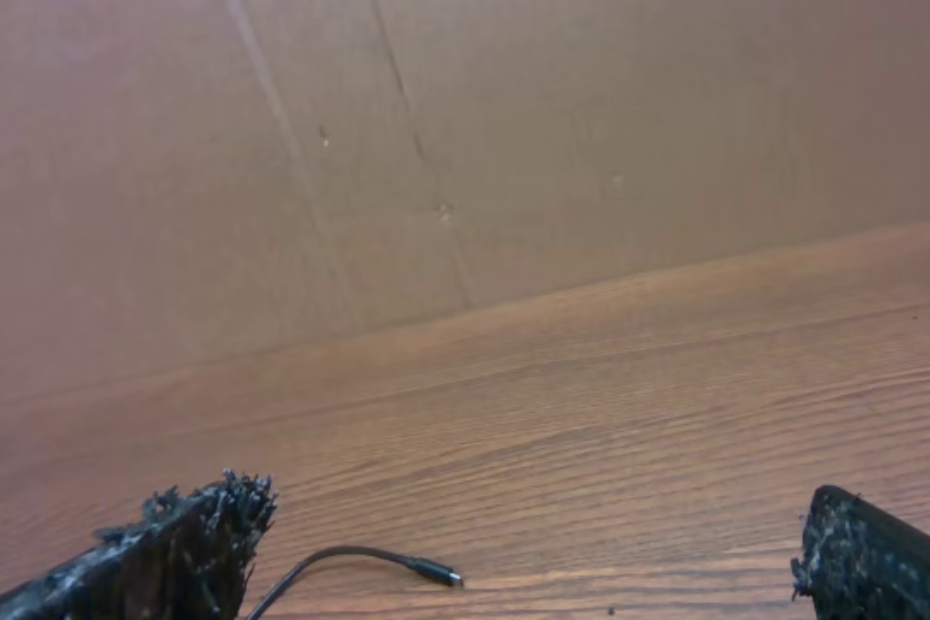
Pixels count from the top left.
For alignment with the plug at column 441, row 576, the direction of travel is left.
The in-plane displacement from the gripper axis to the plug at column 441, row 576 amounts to 54mm to the left and 197mm down.
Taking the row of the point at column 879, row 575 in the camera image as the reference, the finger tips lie above it.
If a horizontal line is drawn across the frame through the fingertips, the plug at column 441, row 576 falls below it.
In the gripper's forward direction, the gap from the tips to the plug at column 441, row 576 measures 150mm.
